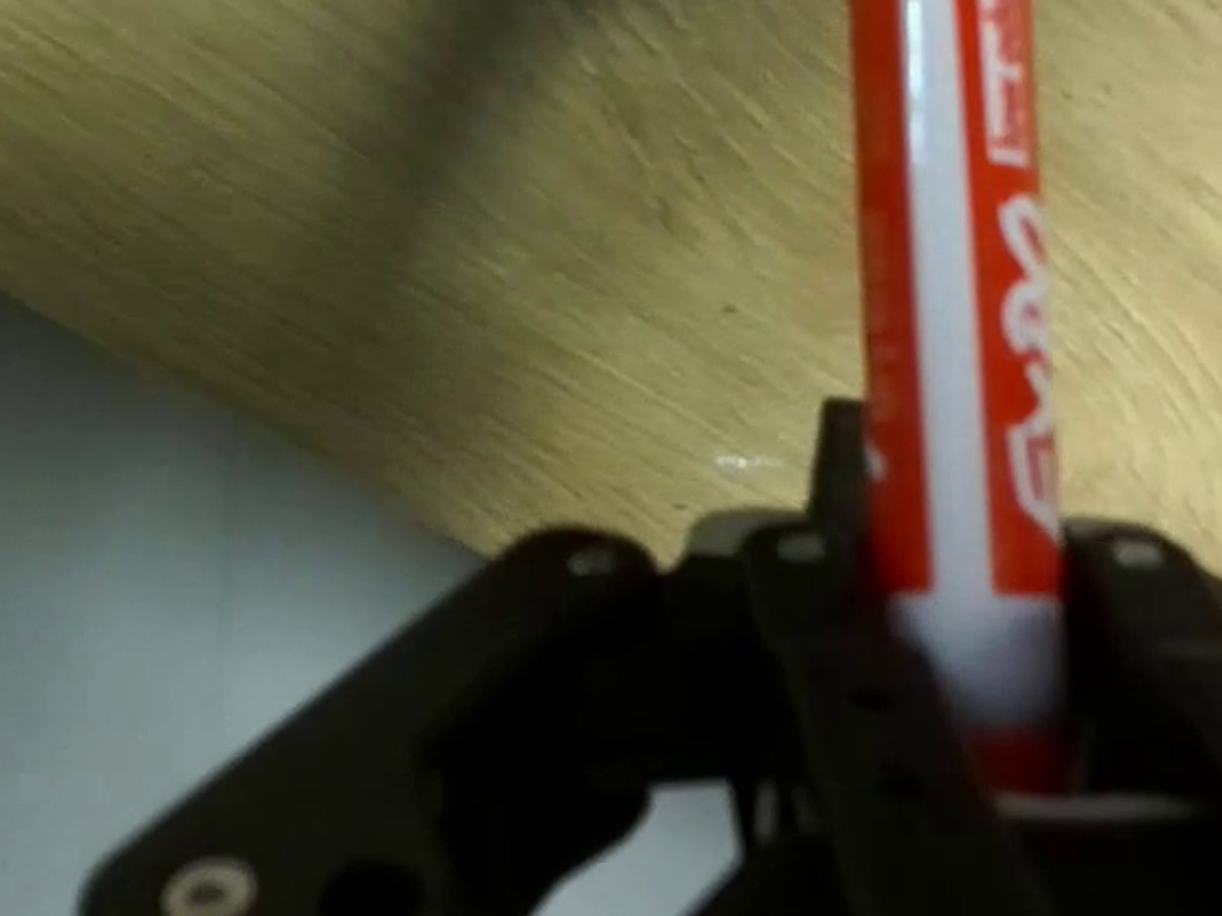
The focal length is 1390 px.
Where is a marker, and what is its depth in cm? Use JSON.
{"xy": [964, 479], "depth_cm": 13.1}
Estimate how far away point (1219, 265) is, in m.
0.322
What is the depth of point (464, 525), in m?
0.316
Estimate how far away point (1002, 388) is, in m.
0.132
